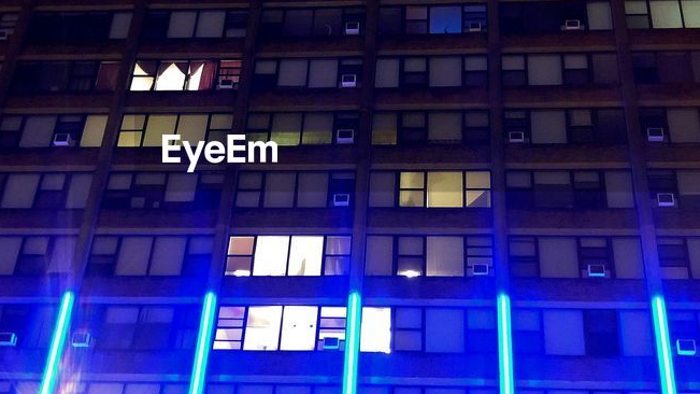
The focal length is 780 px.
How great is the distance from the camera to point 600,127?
105 feet

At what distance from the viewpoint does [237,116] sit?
33012 millimetres

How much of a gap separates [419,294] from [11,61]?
21387 millimetres

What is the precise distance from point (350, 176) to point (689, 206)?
522 inches

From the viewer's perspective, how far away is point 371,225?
30.7m

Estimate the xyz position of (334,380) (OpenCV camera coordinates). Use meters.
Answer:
(-0.55, 6.60, 28.56)

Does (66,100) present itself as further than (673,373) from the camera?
Yes

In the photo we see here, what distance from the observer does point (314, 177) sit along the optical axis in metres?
32.0

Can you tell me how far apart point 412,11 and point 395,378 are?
54.1ft

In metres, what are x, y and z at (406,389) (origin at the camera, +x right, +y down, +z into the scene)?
(2.04, 6.87, 28.47)

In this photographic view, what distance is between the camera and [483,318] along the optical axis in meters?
29.2

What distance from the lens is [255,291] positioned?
29835 mm

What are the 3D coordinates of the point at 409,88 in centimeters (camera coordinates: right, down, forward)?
(253, -466, 3315)

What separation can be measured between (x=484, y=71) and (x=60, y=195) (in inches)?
739

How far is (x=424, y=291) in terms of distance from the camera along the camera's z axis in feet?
96.5

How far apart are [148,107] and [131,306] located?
29.0ft

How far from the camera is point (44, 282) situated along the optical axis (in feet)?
101

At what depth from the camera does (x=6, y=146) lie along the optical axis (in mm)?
33689

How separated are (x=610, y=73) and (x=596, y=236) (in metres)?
7.47

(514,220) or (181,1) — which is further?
(181,1)

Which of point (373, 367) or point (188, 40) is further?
point (188, 40)
